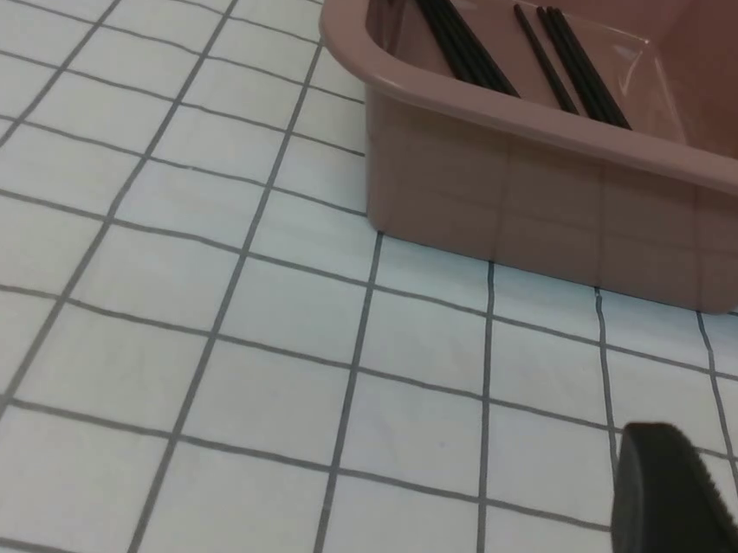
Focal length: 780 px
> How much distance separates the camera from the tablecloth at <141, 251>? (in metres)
0.276 metres or so.
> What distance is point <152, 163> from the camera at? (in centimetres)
The camera is 30.8 centimetres from point <152, 163>.
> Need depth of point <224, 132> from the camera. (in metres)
I'd estimate 0.331 metres.
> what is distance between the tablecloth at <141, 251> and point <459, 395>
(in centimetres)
Estimated: 11.9 centimetres.
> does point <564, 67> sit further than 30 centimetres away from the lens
Yes.
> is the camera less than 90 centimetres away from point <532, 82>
Yes.
